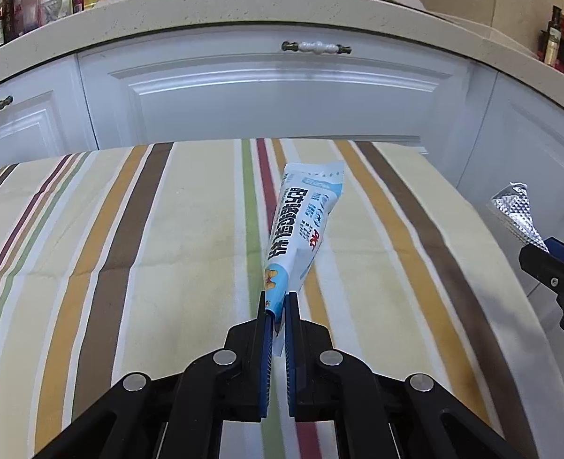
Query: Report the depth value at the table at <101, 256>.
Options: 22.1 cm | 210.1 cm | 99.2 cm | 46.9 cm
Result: 22.1 cm
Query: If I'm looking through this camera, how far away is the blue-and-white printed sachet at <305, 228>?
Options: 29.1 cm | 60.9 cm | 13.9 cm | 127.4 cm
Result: 13.9 cm
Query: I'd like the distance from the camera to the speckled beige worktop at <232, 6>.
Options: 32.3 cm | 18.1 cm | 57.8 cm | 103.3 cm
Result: 32.3 cm
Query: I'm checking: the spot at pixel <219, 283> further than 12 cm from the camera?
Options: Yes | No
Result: Yes
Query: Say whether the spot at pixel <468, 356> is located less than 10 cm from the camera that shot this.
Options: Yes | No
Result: No
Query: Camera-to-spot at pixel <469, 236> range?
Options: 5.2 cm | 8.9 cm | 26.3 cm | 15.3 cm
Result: 26.3 cm
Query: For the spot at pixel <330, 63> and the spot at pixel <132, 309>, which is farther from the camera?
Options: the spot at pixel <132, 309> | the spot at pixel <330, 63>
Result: the spot at pixel <330, 63>
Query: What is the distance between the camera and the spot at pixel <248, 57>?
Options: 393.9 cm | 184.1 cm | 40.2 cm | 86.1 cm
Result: 40.2 cm
